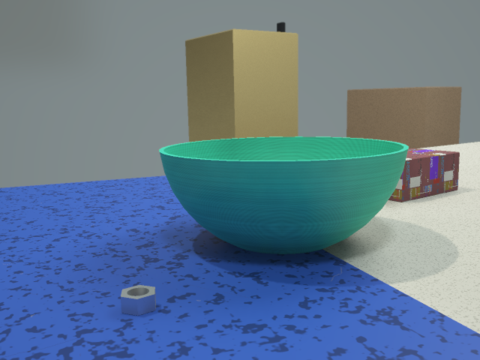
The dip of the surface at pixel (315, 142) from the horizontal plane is 80 deg.
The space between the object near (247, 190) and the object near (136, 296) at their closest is 0.064 meters.
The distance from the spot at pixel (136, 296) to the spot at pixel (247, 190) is 0.083 meters.
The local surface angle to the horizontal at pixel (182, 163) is 80 deg.
